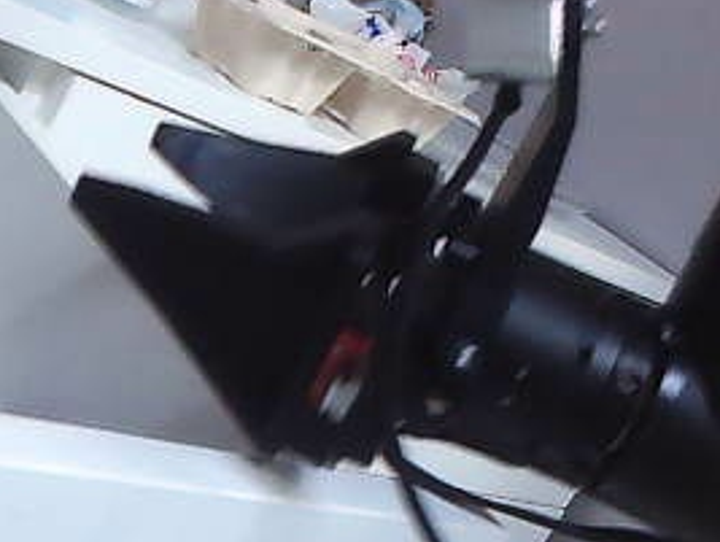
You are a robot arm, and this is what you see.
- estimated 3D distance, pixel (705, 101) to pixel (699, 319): 29.8 inches
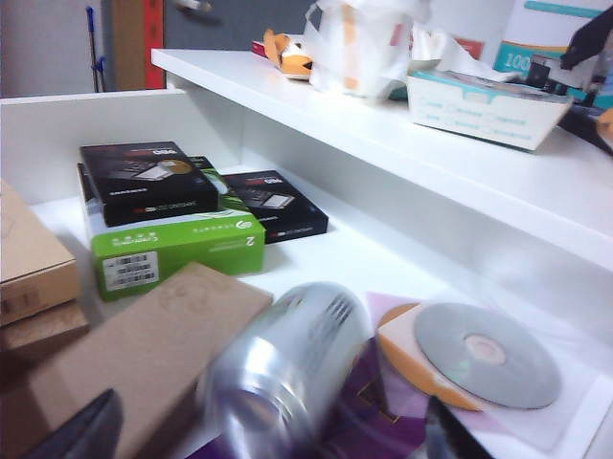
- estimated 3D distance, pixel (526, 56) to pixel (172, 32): 44.0 inches
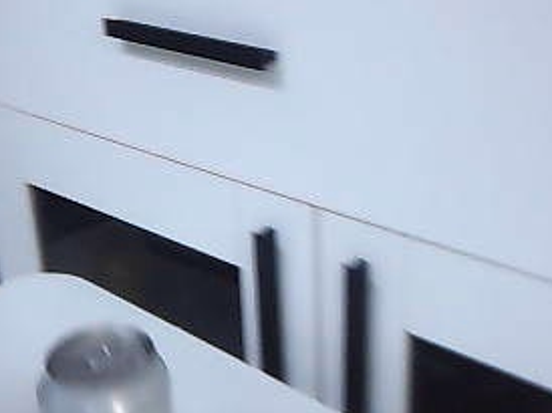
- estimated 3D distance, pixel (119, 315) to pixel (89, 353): 9.8 inches
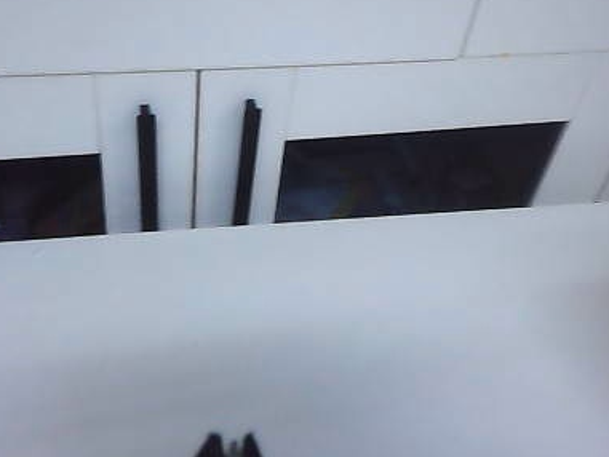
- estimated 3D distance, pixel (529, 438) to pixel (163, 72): 13.2 inches
